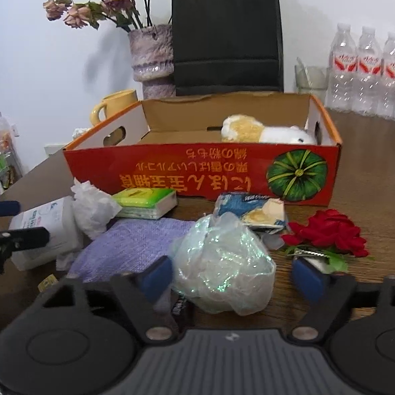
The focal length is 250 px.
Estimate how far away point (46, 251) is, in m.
0.191
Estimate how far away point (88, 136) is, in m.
0.312
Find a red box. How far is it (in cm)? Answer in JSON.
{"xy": [198, 170], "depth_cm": 25.0}
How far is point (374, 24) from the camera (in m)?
0.416
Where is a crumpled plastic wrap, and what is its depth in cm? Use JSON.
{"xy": [224, 265], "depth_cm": 12.7}
